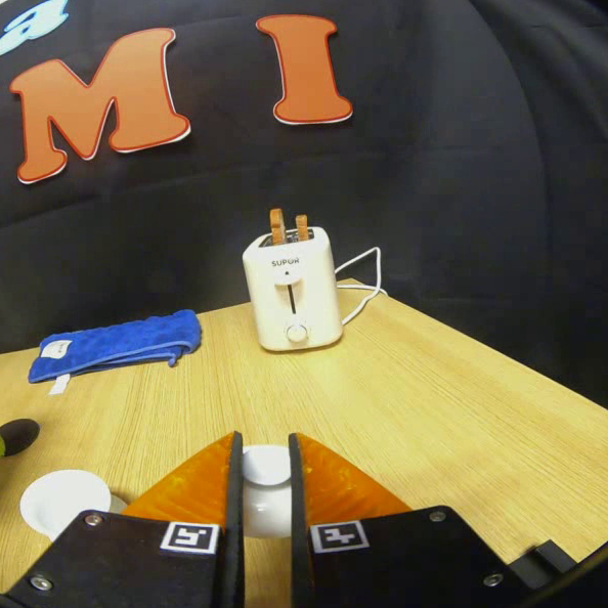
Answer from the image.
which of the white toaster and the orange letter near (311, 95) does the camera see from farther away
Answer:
orange letter
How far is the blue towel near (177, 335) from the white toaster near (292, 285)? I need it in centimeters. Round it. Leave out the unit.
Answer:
24
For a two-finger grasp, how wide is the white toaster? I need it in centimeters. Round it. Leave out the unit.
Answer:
12
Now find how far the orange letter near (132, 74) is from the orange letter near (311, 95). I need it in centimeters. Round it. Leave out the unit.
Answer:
37
